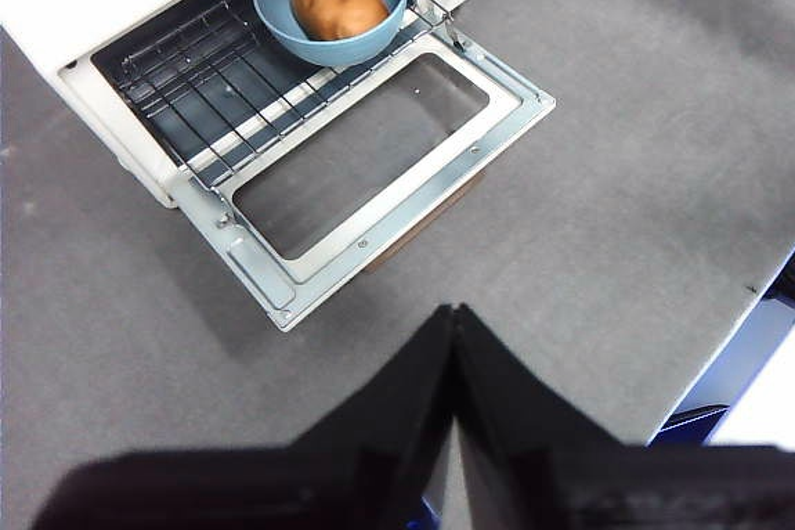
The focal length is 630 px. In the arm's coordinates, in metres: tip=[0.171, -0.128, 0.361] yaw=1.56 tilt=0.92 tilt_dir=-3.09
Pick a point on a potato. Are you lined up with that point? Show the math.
Potato: pixel (336, 4)
Spot straight below the gripper: (495, 525)
Error right in the image ~ -0.105 m
Error up in the image ~ 0.343 m
Image right, in the arm's axes = (cos(yaw), sin(yaw)) = (cos(1.56), sin(1.56)) = (0.011, 1.000)
Image up, in the arm's axes = (-sin(yaw), cos(yaw)) = (-1.000, 0.011)
Move = error right * image right + error up * image up = -0.105 * (0.011, 1.000) + 0.343 * (-1.000, 0.011) = (-0.344, -0.101) m
Target = tip + move = (0.171, -0.128) + (-0.344, -0.101) = (-0.173, -0.229) m
Length of the move = sqrt((-0.344)**2 + (-0.101)**2) = 0.359 m
Lined up (within 0.02 m)? 0.359 >= 0.02, so no
